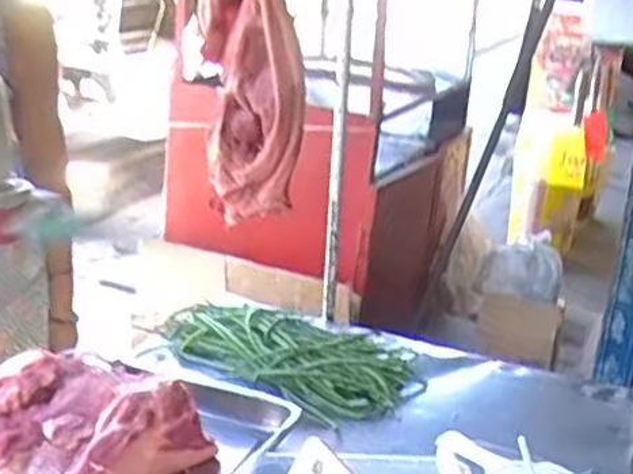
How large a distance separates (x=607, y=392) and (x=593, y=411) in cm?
6.1

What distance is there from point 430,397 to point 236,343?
308 millimetres

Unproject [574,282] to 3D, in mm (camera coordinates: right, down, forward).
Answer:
(868, 153, 2727)

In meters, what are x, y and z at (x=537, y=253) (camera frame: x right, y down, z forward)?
(0.655, 0.050, 2.401)

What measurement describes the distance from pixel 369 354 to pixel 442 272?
132.7cm

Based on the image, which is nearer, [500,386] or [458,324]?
[500,386]

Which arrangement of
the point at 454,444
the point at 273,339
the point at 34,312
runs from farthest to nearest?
the point at 34,312 > the point at 273,339 > the point at 454,444

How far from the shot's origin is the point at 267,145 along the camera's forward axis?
1027 millimetres

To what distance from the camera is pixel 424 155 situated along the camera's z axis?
231.0 cm

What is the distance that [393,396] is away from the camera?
1.23m

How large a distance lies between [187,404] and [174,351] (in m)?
0.33

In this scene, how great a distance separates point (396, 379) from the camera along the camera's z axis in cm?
125.4

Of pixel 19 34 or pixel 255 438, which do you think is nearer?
pixel 255 438

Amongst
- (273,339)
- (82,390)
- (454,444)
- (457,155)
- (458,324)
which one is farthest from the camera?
(458,324)

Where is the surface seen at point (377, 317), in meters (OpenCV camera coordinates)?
(0.205, 0.270, 2.741)

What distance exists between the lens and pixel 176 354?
1.33 meters

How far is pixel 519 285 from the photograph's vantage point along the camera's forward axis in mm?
2417

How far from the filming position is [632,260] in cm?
191.5

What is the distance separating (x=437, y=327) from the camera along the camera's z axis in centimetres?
279.3

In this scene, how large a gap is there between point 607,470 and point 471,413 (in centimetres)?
20.4

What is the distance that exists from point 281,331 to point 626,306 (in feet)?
3.49

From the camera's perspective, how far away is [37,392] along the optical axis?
1.03 metres
